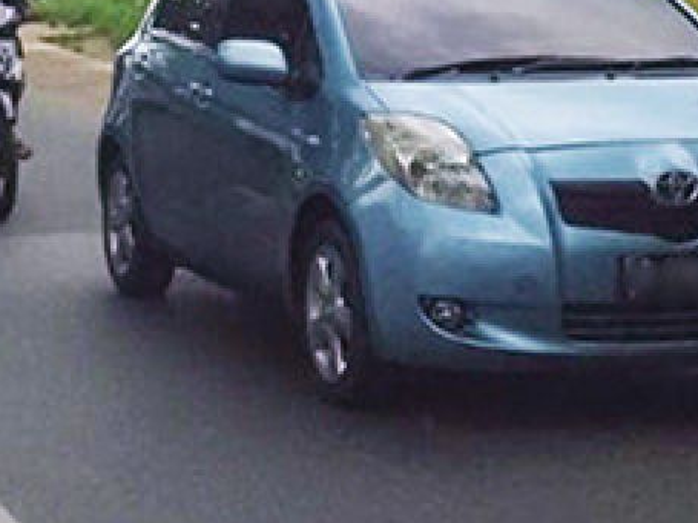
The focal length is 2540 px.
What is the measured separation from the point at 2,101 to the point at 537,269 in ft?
19.5

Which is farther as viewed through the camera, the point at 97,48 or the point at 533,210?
the point at 97,48

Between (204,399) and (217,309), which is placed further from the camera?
(217,309)

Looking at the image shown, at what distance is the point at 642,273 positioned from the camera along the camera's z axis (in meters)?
7.49

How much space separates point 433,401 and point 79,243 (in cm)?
439

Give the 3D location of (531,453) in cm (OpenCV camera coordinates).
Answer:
(53, 56, 737)

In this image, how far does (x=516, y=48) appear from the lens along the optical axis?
8.43m

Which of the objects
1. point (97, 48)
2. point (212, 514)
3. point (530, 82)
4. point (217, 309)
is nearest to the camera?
point (212, 514)

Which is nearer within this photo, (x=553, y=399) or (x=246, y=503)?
(x=246, y=503)

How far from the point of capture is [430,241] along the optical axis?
7.57m

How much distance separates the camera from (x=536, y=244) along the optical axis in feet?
24.5

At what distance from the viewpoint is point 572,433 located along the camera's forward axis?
25.1 feet

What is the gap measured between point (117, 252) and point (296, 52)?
2.13 meters

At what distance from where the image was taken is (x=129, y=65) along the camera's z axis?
10.5m

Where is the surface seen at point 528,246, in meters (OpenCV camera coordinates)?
(0.53, -0.05, 7.48)

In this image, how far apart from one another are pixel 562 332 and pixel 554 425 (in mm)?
398

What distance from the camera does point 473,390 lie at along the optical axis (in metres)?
8.33

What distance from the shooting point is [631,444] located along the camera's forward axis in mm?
7493

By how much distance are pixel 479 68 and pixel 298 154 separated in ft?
2.16

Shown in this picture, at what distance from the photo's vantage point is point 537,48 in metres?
8.45

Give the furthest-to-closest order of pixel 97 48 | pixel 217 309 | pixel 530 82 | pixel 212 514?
1. pixel 97 48
2. pixel 217 309
3. pixel 530 82
4. pixel 212 514

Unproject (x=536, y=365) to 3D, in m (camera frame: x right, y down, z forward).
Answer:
(0.55, 0.31, 7.54)

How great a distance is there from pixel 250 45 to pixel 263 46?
0.06 m
